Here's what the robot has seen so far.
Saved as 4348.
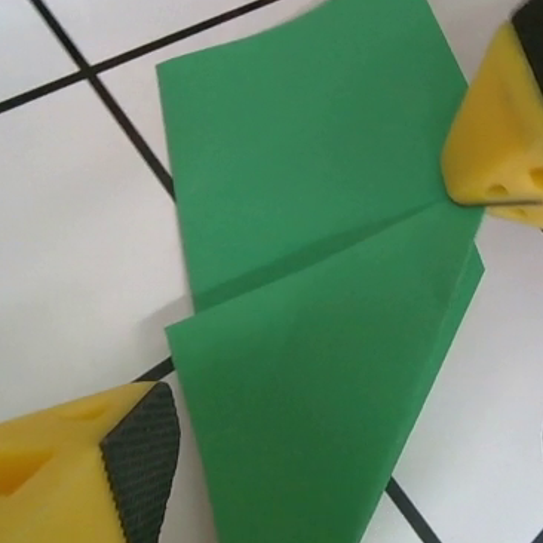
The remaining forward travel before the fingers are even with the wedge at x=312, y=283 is 8.1 centimetres.
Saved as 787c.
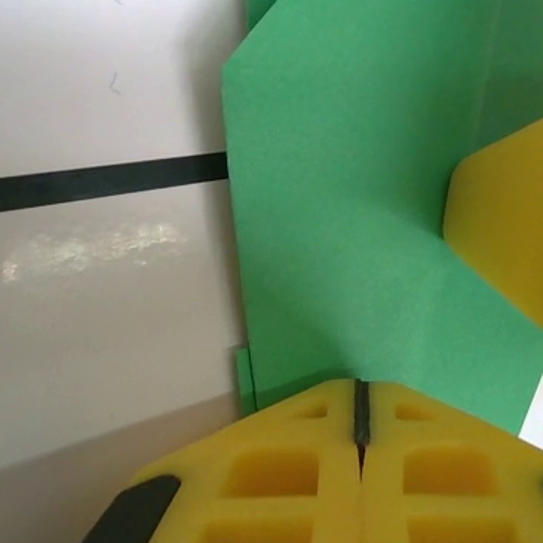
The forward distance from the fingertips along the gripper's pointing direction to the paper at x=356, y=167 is 1.9 centimetres.
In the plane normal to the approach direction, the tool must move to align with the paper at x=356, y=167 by 0.1 centimetres left and 3.4 centimetres up.
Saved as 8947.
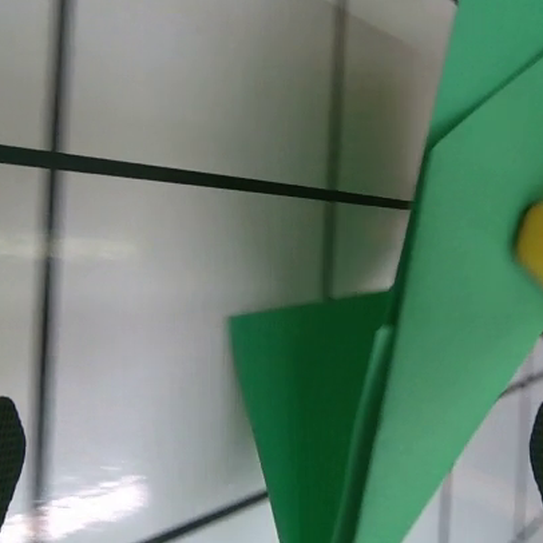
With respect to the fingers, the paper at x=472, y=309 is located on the right.
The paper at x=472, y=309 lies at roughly 12.5 centimetres from the camera.
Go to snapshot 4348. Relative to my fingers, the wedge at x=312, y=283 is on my left.
